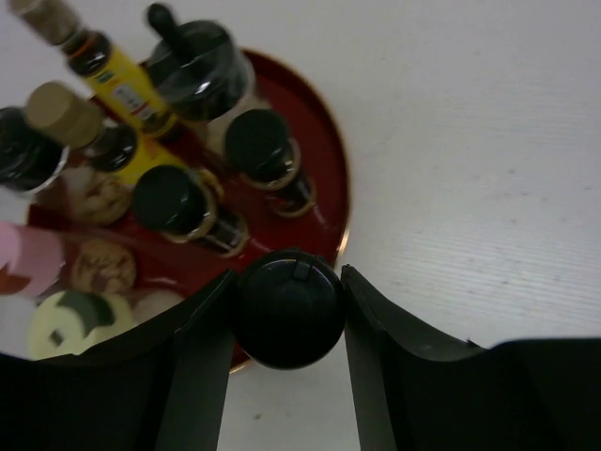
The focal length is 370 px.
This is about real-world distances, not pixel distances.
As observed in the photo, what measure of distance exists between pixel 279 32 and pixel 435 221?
0.24 metres

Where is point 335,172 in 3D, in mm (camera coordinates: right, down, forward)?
(28, -47, 309)

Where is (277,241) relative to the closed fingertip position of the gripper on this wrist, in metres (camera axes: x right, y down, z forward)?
(-0.015, -0.008, 0.158)

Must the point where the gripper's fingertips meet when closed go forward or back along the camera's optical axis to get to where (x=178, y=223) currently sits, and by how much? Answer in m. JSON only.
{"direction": "forward", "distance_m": 0.069}

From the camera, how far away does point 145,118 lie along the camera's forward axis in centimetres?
31.4

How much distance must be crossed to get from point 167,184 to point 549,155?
0.920ft

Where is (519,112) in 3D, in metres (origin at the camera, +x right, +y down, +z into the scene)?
(0.176, -0.094, 0.296)

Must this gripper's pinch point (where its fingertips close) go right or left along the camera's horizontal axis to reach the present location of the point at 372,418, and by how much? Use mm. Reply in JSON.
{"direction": "right", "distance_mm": 22}

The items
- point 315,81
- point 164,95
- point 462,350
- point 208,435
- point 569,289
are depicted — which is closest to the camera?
point 462,350

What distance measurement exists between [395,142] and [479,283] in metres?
0.13

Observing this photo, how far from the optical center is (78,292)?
211mm

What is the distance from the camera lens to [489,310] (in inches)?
10.40

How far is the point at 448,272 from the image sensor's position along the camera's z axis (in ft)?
0.91

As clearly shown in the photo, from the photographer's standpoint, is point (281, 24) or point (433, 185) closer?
point (433, 185)

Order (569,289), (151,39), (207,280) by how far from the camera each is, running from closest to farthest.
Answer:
(569,289) → (207,280) → (151,39)

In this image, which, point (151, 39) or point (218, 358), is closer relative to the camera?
point (218, 358)

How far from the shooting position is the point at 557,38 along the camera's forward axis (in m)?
0.30

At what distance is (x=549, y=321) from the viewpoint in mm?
255

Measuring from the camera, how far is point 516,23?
31.5 cm

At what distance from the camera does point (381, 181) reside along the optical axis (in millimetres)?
305

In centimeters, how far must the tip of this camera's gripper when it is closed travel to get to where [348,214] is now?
13.7

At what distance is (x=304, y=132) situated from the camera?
327 mm

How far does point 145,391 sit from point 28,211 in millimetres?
362

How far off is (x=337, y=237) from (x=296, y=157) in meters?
0.08

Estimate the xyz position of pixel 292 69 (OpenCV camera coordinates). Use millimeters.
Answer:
(-8, -137, 318)

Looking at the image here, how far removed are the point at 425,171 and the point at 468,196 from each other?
0.126 feet

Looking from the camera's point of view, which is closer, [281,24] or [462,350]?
[462,350]
